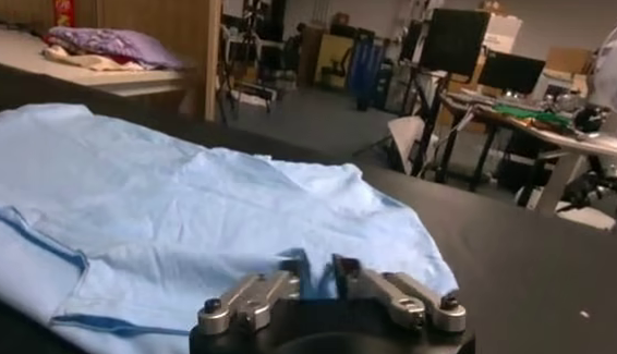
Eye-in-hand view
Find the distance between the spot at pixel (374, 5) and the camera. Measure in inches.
From where the picture was taken, the spot at pixel (374, 5) is about 267.1 in away.
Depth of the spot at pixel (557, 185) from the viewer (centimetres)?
The spot at pixel (557, 185) has a depth from the camera of 140.8 cm.
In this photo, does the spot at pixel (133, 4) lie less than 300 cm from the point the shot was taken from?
yep
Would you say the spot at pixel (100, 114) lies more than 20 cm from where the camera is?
yep
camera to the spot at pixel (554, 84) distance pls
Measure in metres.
Looking through the camera, the spot at pixel (554, 84) is about 4.396 m away.
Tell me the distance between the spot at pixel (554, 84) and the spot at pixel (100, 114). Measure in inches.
The distance from the spot at pixel (554, 84) to the spot at pixel (100, 114) is 203.5 in.
